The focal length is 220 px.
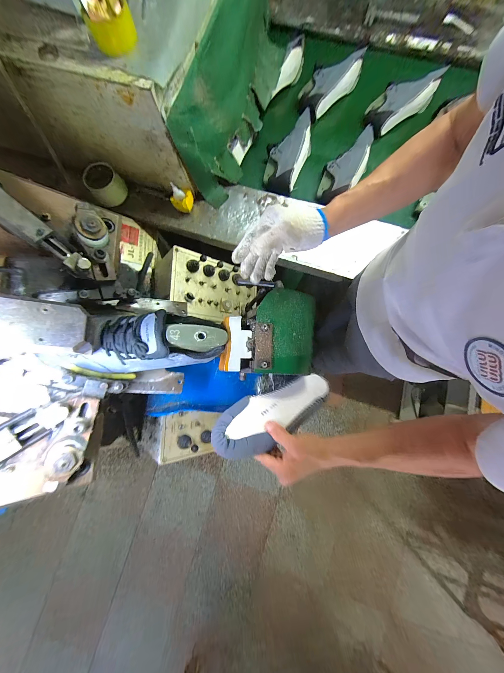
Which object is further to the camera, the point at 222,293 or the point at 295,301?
the point at 222,293

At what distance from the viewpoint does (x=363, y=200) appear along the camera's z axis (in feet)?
1.18

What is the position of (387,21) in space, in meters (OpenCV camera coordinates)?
(0.519, -1.210, 0.858)

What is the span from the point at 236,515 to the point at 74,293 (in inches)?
59.89

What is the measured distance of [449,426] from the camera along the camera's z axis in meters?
0.36

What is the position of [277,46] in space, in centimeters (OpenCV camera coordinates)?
(9.0, -104.1, 80.0)

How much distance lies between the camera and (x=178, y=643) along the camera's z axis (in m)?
1.26

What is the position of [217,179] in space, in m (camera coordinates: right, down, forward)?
(-0.121, -0.557, 0.791)

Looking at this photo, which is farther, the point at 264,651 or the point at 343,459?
the point at 264,651

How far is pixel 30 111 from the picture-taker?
0.65m

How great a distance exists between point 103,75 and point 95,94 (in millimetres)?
54

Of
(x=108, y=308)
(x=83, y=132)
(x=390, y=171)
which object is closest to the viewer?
(x=390, y=171)

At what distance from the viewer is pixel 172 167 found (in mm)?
706

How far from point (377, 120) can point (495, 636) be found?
8.421ft

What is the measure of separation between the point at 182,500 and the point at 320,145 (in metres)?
1.95

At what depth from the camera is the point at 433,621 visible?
4.180 ft

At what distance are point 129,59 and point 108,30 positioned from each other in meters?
0.06

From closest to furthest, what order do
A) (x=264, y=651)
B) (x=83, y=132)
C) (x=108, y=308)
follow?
(x=108, y=308) → (x=83, y=132) → (x=264, y=651)

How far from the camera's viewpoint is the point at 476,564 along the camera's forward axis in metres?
1.31

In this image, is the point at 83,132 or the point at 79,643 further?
the point at 79,643

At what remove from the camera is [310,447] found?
0.37 meters

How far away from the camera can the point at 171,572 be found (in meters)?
1.35

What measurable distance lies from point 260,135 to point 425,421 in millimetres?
1082
